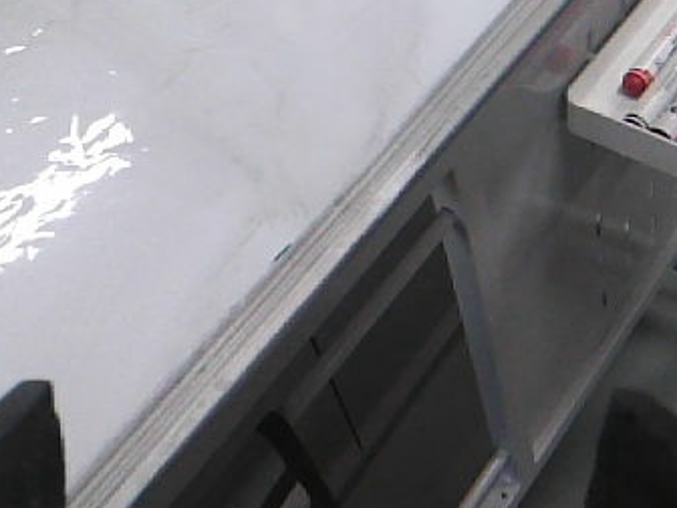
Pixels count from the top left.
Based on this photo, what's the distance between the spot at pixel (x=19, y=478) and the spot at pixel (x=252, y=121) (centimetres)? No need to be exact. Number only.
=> 27
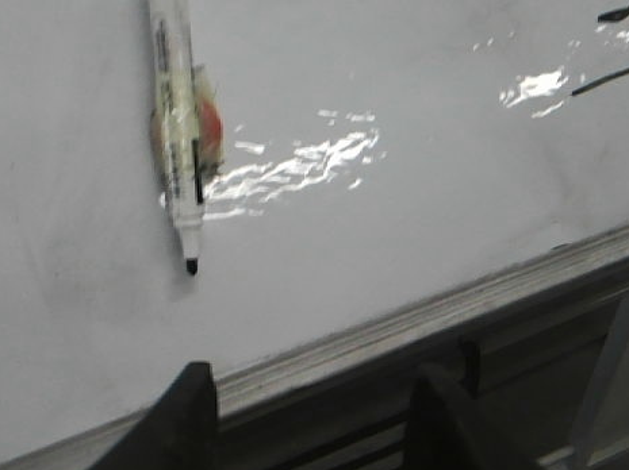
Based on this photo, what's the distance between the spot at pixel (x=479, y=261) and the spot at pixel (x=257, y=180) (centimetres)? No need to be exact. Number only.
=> 12
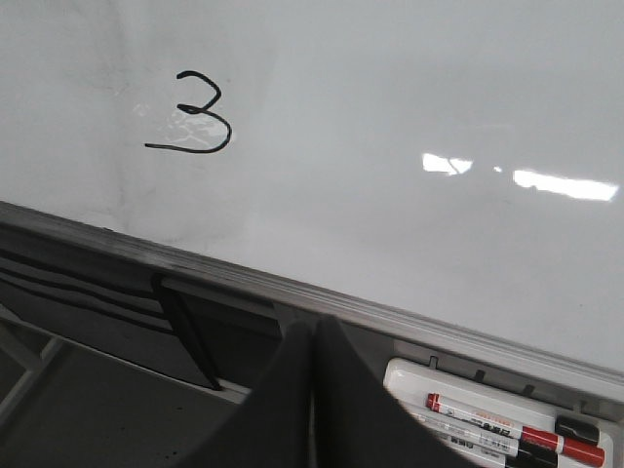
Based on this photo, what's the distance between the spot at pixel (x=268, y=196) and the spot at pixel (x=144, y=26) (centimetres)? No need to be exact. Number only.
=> 15
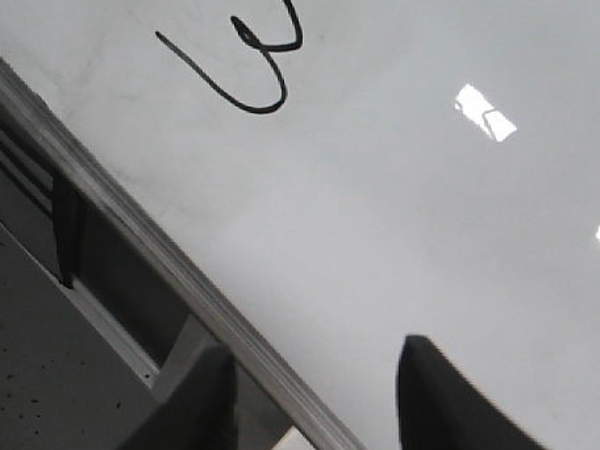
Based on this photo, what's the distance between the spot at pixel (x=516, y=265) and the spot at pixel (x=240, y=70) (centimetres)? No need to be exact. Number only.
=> 16
